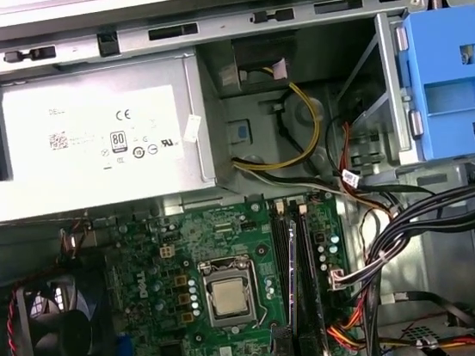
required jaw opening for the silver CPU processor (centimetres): 4.9
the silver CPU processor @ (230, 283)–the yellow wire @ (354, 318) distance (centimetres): 11.9
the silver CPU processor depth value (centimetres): 32.9
